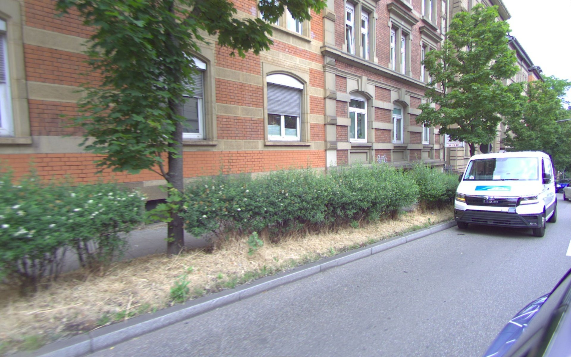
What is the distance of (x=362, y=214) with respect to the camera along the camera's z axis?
23.2 feet

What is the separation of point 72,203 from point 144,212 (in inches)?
29.0

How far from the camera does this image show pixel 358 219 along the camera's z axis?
679 centimetres

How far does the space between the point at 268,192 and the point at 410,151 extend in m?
13.3

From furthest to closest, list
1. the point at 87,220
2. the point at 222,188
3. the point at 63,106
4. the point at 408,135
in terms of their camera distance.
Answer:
1. the point at 408,135
2. the point at 63,106
3. the point at 222,188
4. the point at 87,220

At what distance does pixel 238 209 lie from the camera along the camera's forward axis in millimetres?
4376

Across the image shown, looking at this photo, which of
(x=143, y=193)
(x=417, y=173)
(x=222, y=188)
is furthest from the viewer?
(x=417, y=173)

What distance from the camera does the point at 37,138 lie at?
527 centimetres

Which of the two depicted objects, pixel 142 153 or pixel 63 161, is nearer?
pixel 142 153

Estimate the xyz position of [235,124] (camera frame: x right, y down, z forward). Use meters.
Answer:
(-1.27, -1.36, 8.19)

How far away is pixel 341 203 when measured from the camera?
6085mm

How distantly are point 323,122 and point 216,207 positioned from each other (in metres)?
7.48

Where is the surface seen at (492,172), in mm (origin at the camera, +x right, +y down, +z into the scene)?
(6830, -87, 9557)

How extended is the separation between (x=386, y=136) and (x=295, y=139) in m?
6.01

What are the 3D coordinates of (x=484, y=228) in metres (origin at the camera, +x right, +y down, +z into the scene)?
(5.84, 1.48, 8.49)

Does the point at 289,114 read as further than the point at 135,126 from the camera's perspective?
Yes

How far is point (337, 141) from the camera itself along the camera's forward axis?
11.2 m

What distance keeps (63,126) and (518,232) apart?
1021cm

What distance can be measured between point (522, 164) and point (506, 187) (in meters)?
2.26

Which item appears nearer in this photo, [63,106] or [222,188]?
[222,188]

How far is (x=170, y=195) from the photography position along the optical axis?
3.98m

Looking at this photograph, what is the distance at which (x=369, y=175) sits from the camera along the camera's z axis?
727 cm

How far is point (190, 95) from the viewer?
3.92m
